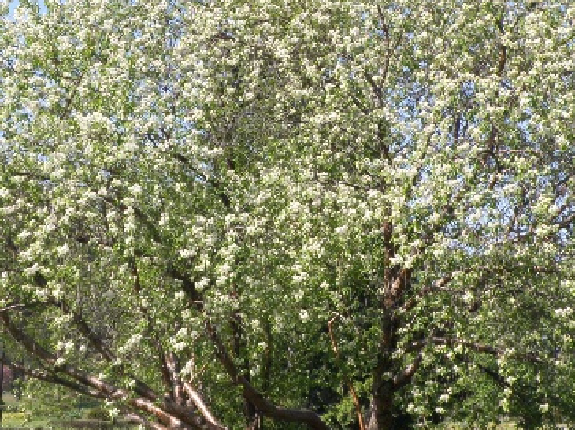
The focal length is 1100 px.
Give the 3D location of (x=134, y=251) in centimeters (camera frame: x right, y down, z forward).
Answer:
(-241, 57, 1739)

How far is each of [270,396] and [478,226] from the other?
25.3 feet

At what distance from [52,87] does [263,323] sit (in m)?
5.36

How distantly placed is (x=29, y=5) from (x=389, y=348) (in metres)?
9.41

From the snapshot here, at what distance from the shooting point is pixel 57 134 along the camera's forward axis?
18.0 m

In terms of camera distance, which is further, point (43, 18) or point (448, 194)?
point (43, 18)

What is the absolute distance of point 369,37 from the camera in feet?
64.9

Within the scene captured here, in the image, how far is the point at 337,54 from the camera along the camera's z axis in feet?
65.7

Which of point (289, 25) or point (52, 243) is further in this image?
point (289, 25)

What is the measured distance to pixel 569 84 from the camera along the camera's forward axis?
17.6 meters

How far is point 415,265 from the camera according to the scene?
17.6 metres

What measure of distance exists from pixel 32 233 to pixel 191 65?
187 inches

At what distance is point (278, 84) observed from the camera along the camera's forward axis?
20.8m

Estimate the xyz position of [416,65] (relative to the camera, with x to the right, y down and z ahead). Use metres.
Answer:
(2.33, -2.70, 19.85)

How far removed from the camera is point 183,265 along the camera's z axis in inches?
701

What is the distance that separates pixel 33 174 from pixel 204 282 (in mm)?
3734

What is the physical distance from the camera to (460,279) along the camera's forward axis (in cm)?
1648

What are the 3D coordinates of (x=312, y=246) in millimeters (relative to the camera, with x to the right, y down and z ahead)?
(390, 487, 17009)

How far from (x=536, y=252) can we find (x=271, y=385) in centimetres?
761

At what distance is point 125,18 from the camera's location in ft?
68.5

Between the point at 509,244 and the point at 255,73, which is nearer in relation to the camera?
the point at 509,244
